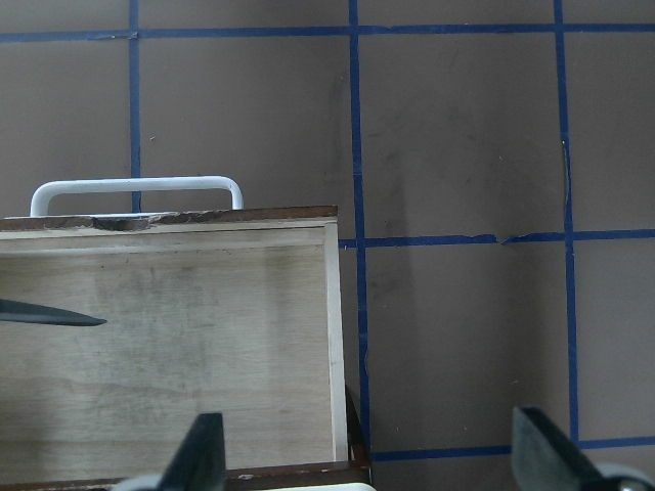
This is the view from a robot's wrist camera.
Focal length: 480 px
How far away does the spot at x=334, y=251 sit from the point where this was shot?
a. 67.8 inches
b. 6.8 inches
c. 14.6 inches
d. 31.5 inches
c.
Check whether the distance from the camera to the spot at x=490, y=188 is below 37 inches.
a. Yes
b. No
a.
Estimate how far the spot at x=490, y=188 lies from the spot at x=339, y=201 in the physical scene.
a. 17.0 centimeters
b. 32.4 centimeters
a.
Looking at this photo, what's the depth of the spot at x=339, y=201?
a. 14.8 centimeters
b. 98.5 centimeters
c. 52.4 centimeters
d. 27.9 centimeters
c.
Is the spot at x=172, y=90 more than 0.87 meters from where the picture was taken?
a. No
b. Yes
a.
